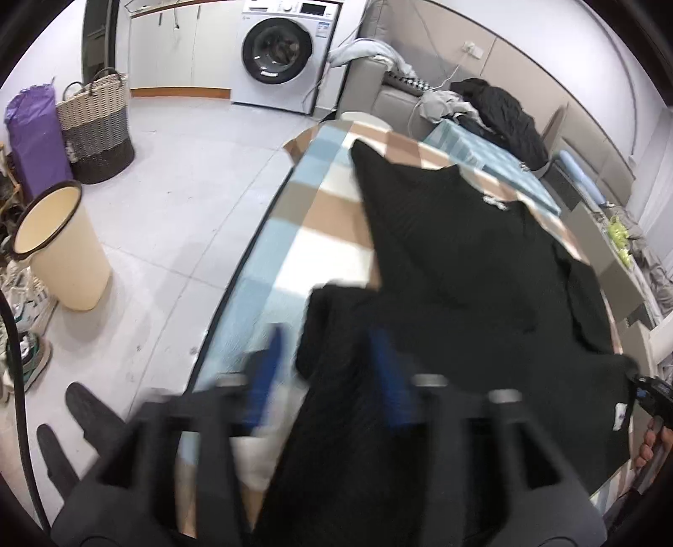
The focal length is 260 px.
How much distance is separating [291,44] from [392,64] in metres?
0.698

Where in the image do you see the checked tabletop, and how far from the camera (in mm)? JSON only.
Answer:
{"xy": [328, 236], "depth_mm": 239}

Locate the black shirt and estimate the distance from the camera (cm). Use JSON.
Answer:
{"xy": [463, 253], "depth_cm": 25.5}

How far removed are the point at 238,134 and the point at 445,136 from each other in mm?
1217

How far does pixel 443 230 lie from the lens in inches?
10.64

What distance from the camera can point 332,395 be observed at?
10.9 centimetres

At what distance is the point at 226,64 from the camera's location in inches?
56.70

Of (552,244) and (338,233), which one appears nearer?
(338,233)

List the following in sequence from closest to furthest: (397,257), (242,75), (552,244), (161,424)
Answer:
(161,424), (397,257), (552,244), (242,75)

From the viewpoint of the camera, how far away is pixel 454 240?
26.5 cm

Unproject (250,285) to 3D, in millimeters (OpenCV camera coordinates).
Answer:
(-58, 14, 187)

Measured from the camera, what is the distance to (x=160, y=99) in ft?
5.410

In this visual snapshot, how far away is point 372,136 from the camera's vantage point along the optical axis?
0.439 metres

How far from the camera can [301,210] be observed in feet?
0.835

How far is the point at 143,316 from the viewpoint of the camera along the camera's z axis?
0.609 metres

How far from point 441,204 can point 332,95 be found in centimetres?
176.6

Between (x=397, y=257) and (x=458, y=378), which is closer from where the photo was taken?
(x=458, y=378)

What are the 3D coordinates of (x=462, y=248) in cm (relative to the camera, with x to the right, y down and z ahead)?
(14.7, -2.0, 26.0)

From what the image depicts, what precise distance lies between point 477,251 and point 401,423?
260 millimetres
